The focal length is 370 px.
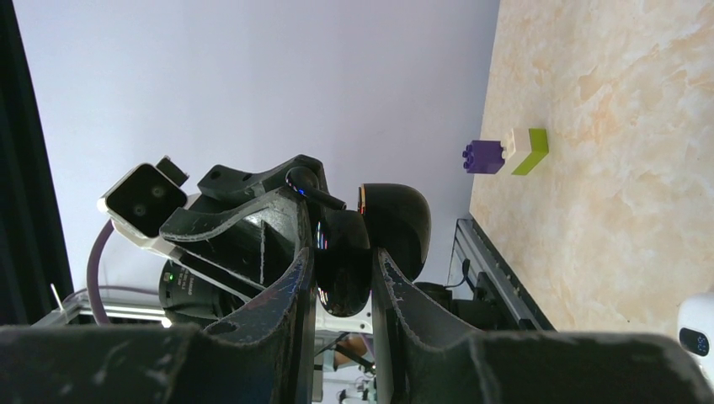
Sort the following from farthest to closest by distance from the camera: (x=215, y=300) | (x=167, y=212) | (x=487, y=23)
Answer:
(x=487, y=23)
(x=215, y=300)
(x=167, y=212)

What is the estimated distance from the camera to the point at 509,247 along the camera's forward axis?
513 mm

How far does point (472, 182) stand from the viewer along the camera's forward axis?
770 mm

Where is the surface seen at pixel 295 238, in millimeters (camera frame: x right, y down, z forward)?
(-30, 17, 178)

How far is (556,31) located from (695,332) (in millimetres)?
350

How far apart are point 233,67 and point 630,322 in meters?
0.729

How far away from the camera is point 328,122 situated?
2.442ft

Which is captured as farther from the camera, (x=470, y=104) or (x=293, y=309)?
(x=470, y=104)

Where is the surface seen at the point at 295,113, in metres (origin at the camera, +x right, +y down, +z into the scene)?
(-0.125, -0.186, 0.741)

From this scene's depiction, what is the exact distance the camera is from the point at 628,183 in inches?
11.19

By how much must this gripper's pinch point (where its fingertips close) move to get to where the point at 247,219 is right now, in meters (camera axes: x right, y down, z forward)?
(-0.053, -0.013, 0.041)

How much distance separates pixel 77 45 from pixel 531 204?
2.870ft

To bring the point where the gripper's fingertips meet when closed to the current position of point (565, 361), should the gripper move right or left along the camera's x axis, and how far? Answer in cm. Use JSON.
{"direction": "right", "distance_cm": 2.3}

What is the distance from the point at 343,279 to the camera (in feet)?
0.426

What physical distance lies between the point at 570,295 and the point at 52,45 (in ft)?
3.219

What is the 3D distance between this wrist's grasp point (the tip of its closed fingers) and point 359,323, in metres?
0.468

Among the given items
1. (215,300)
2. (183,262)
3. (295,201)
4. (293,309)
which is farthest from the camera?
(215,300)

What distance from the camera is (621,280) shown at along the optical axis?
28.5cm

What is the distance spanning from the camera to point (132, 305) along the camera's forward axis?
0.904 metres

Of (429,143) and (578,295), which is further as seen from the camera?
(429,143)

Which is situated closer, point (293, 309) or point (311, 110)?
point (293, 309)

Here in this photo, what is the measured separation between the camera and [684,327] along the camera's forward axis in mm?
201

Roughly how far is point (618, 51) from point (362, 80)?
476mm

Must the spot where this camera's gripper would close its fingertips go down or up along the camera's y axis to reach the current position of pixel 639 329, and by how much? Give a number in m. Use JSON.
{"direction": "down", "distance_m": 0.071}

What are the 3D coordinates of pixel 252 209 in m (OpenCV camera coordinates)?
(-0.052, 0.002, 0.179)

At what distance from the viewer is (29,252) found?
4.449 ft

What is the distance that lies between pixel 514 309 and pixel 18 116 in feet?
4.098
